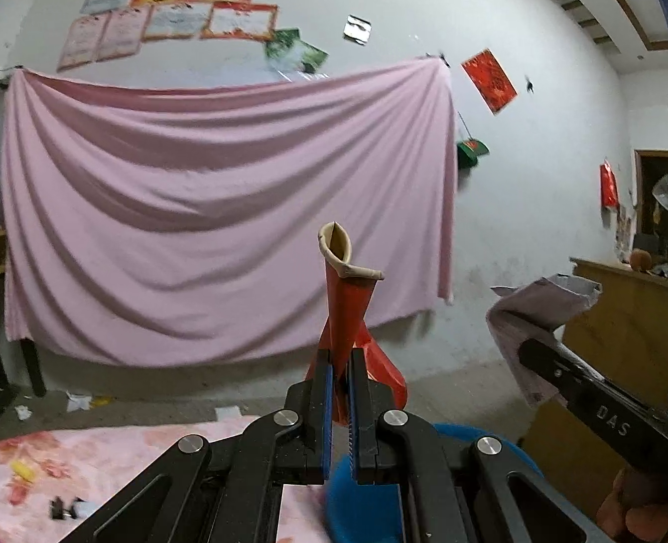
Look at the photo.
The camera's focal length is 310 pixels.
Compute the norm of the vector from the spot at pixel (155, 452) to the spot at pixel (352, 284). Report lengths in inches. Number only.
11.8

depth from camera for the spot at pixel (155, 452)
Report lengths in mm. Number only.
238

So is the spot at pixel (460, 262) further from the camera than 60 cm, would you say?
Yes

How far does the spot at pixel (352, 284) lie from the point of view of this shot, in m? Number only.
0.104

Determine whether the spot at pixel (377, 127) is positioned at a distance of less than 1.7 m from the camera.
Yes

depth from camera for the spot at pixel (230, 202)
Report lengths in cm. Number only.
93.2

